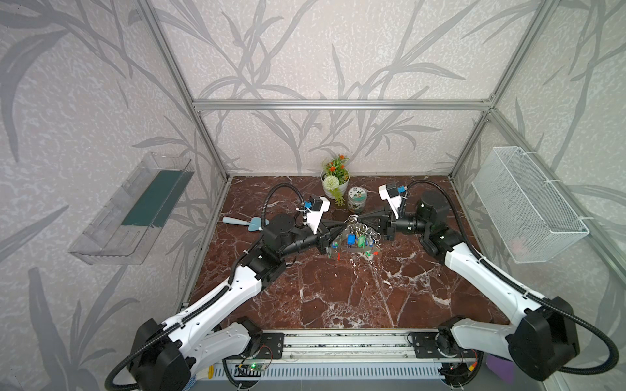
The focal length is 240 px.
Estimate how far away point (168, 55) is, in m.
0.811
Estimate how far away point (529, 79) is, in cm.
82.0
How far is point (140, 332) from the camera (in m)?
0.408
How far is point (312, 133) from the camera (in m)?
1.100
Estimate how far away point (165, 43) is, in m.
0.790
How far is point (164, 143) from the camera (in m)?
0.841
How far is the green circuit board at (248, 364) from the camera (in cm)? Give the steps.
Endpoints: (235, 364), (262, 364)
Real size ~ 7.7 cm
Apparent size = 262 - 235 = 27 px
Distance = focal length * real size / apparent size = 240 * 7.7 / 27 = 68.4 cm
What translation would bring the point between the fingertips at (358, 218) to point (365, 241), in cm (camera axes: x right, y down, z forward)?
1.9, 6.8, 1.0
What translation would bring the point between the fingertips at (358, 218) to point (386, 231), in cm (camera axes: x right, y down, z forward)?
6.7, 2.8, -5.5
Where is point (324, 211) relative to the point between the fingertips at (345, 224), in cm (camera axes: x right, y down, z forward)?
-5.8, -4.0, -7.4
